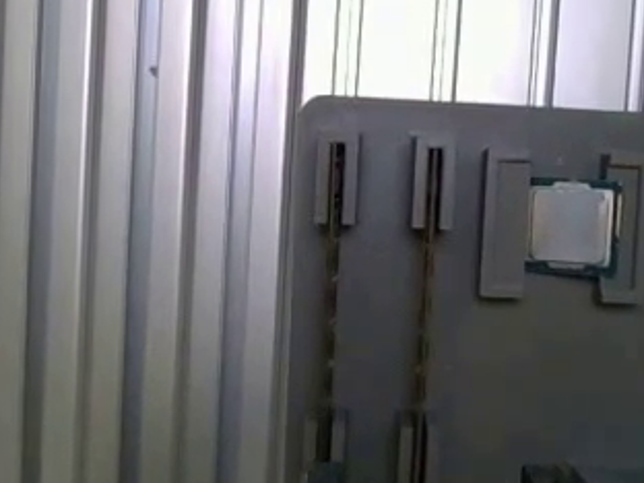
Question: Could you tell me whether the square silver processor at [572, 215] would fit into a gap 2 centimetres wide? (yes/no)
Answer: No.

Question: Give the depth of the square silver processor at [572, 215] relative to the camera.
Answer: 31.3 centimetres.

